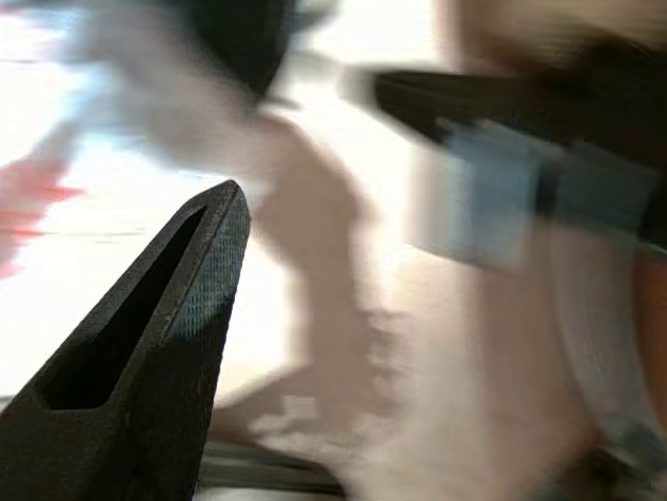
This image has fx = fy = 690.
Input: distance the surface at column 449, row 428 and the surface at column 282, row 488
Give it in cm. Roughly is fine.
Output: 52
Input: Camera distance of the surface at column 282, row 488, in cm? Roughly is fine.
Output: 57
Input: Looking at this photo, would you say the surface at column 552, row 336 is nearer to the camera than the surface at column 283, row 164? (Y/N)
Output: N
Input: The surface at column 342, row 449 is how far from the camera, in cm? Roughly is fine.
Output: 93
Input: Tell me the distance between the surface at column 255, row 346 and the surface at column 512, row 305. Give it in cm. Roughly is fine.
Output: 44
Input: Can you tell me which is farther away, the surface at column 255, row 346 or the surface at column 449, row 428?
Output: surface at column 449, row 428
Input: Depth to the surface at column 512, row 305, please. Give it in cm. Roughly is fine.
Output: 106
